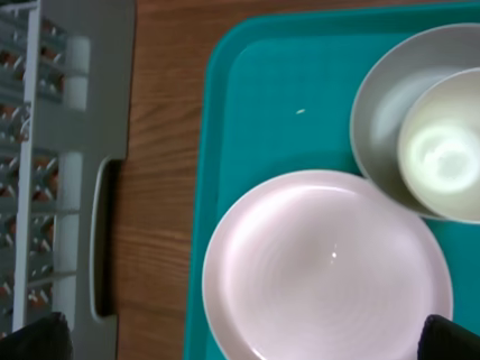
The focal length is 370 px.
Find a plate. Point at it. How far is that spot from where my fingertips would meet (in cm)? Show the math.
Where the fingertips would meet: at (242, 334), depth ≈ 9.5 cm
Plate: at (328, 280), depth ≈ 29.3 cm
Forward = object depth - fingertip depth = 29.3 - 9.5 = 19.8 cm
Right of the fingertips ≈ 6.8 cm
Down from the fingertips ≈ 3.0 cm
Distance = √(forward² + right² + down²) = √(19.8² + 6.8² + 3.0²) = 21.1 cm
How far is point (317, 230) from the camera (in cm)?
29.3
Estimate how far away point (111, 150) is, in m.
0.34
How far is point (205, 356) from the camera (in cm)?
33.3
